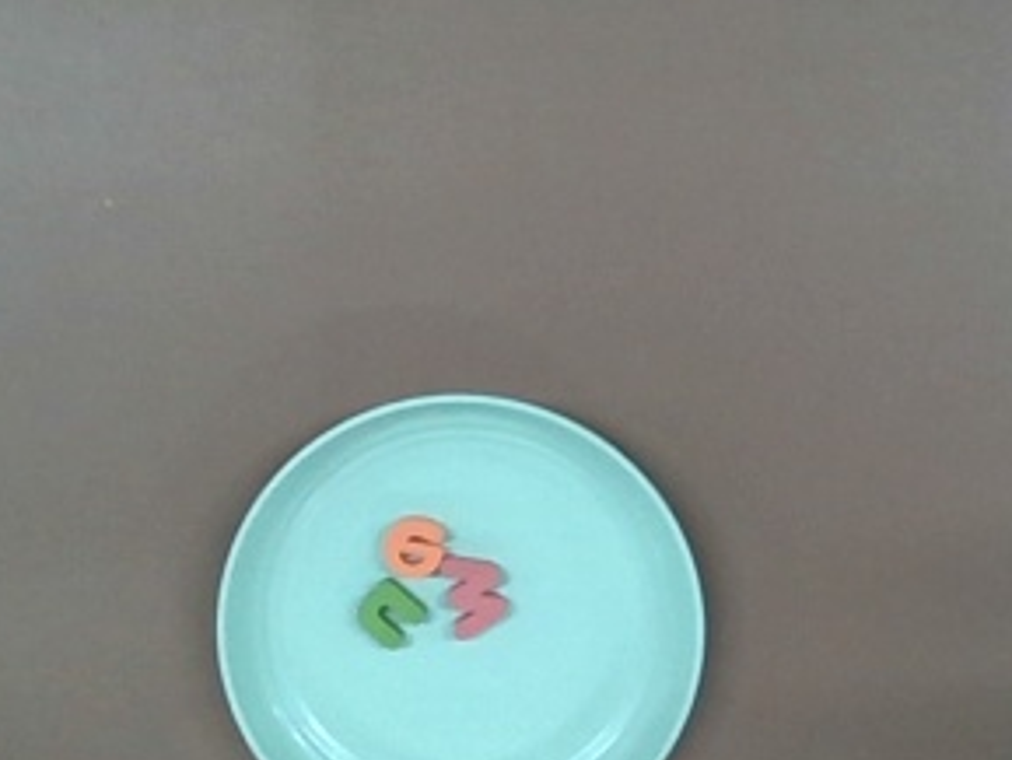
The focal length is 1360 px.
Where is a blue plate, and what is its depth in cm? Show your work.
Pixel: (491, 744)
Opposite edges: (218, 630), (702, 630)
Size in pixels = 702 - 218 = 484 px
Physical size ≈ 19.8 cm
Depth = focal length × physical size / size in pixels = 1360 × 19.8 / 484 = 55.6 cm
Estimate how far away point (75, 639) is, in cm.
57.7
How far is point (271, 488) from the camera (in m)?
0.540
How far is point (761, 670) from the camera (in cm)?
58.1
